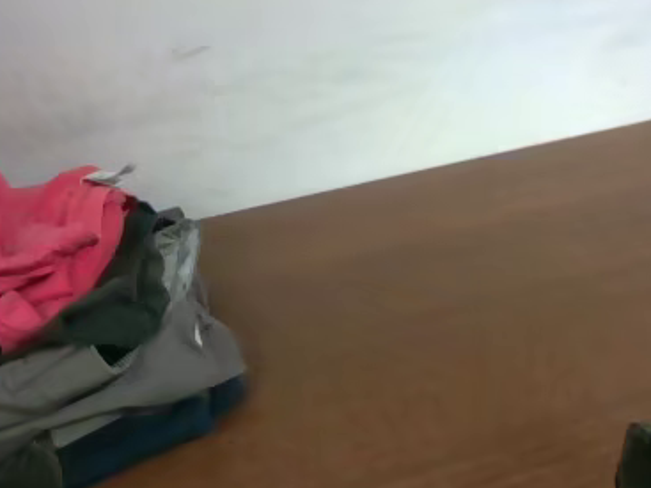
distance camera the surface at x=394, y=27
(Unit: centimeters)
about 56.5 cm
Taking depth into account, what's the distance between the back wall at x=305, y=39 and the surface at x=588, y=320 in centimeters?
about 36.6 cm
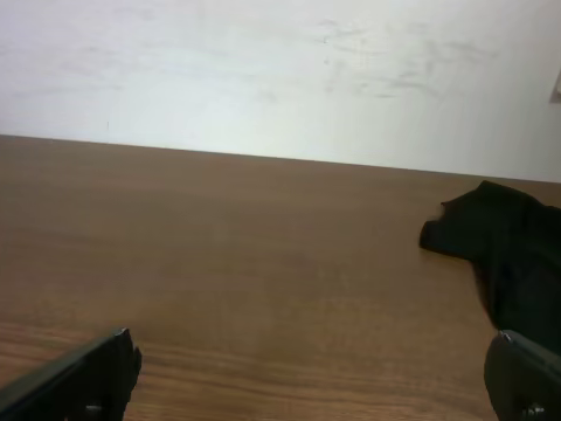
distance camera the surface at x=354, y=34
(Unit: centimeters)
about 51.6 cm
Taking depth into account, what's the distance between the surface at x=354, y=34 and the surface at x=549, y=274 in centimeters?
about 38.5 cm
